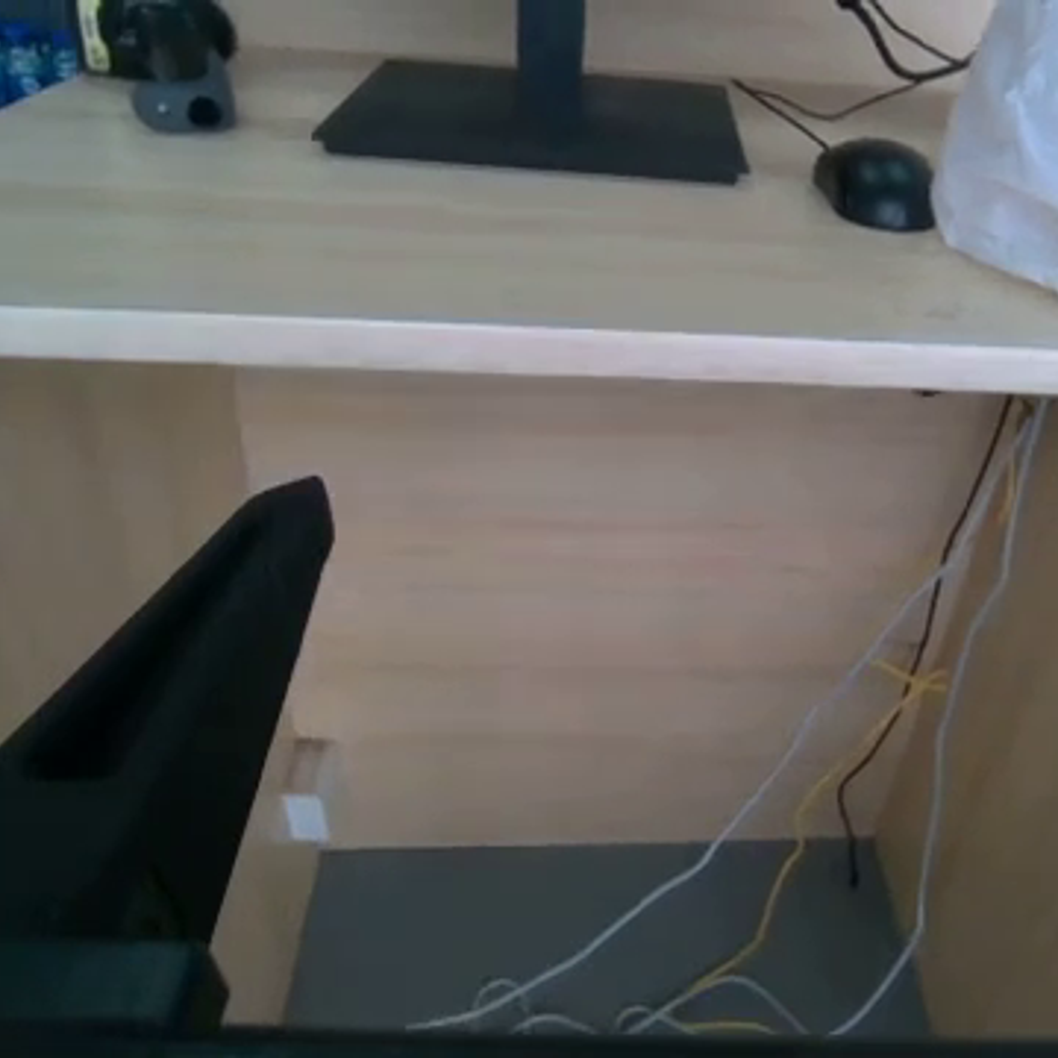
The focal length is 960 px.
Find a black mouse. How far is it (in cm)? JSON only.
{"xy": [871, 174], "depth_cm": 45.8}
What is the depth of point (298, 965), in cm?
107.9
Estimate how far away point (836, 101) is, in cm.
64.6
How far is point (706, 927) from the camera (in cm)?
112.0
